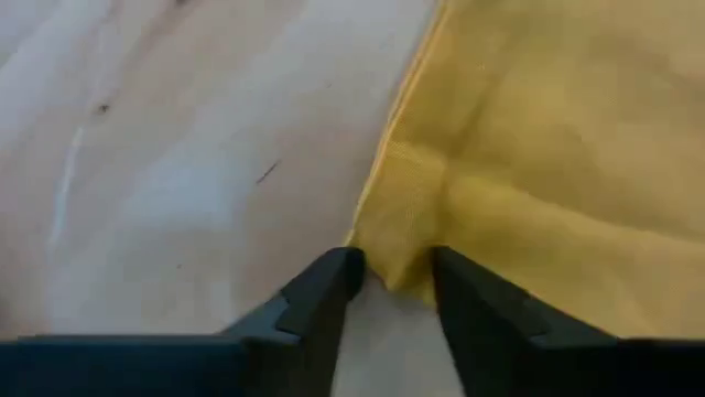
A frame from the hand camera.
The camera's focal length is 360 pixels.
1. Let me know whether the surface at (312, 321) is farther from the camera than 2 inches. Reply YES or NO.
YES
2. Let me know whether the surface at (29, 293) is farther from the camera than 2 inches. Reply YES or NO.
YES
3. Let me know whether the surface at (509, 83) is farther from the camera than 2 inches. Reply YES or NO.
YES
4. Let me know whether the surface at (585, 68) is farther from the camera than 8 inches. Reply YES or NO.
NO
